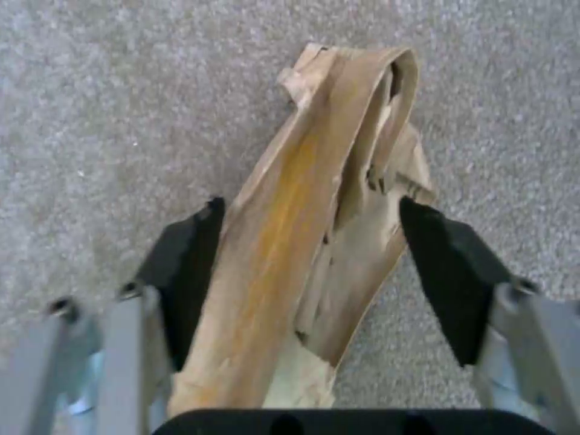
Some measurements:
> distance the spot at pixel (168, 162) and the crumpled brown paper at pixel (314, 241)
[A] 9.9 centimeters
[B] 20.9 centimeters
[A] 9.9 centimeters
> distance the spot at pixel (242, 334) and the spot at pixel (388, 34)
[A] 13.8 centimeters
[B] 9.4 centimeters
[A] 13.8 centimeters
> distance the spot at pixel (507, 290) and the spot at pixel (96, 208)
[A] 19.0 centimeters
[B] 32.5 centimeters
[A] 19.0 centimeters
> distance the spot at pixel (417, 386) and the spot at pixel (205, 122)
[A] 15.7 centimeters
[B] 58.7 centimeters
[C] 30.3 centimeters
[A] 15.7 centimeters
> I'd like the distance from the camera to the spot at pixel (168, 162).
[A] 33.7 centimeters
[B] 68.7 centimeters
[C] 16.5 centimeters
[C] 16.5 centimeters
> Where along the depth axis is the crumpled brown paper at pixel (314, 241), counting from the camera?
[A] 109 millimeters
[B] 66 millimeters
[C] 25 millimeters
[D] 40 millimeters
[A] 109 millimeters
